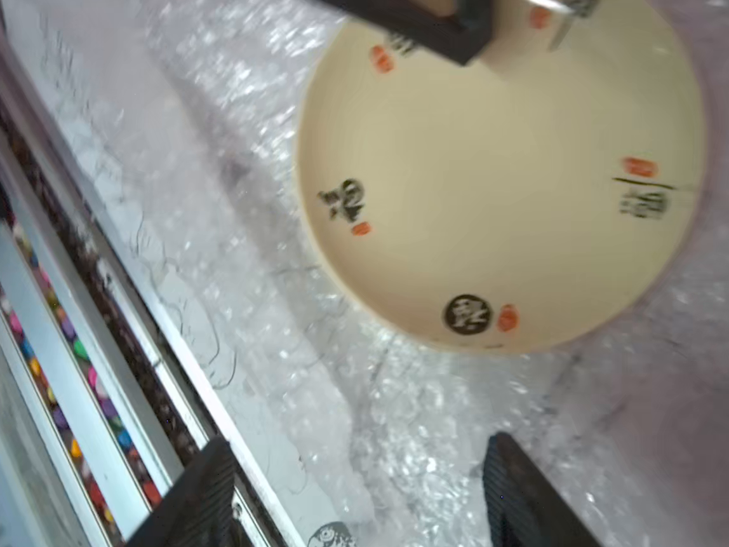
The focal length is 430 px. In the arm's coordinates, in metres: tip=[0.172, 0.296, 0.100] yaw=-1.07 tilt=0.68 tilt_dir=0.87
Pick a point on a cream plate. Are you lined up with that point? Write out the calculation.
Cream plate: pixel (501, 185)
Going straight down, the gripper lands at: (420, 383)
Error right in the picture ≈ 0.036 m
Error up in the picture ≈ 0.078 m
Picture right, in the arm's axes = (cos(yaw), sin(yaw)) = (cos(-1.07), sin(-1.07)) = (0.480, -0.877)
Picture up, in the arm's axes = (-sin(yaw), cos(yaw)) = (0.877, 0.480)
Move = error right * picture right + error up * picture up = 0.036 * (0.480, -0.877) + 0.078 * (0.877, 0.480) = (0.086, 0.006) m
Target = tip + move = (0.172, 0.296) + (0.086, 0.006) = (0.258, 0.302) m
Distance to move = sqrt(0.086^2 + 0.006^2) = 0.086 m
Lined up (within 0.02 m)? 0.086 >= 0.02, so no
